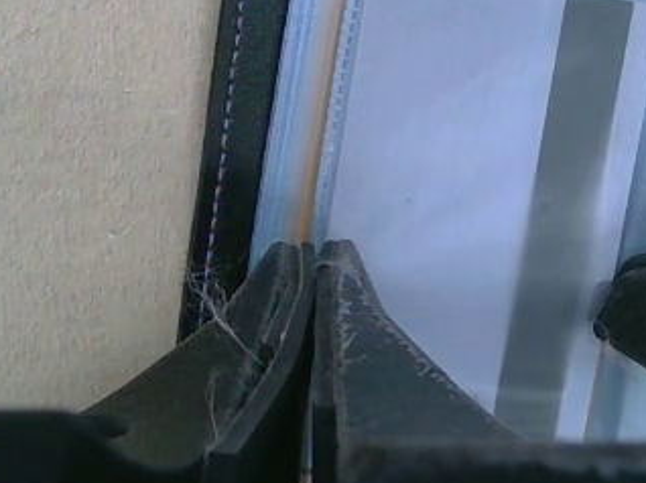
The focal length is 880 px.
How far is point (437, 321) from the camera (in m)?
0.159
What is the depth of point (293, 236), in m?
0.154
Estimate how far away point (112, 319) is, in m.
0.152
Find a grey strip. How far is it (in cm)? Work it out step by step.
Position in the image: (598, 15)
Edges: (530, 210), (594, 221)
Apparent span = sqrt((594 - 530)^2 + (221 - 210)^2) = 65 px
Physical span: about 1.2 cm
Depth = focal length * physical span / apparent span = 880 * 1.2 / 65 = 16.2 cm
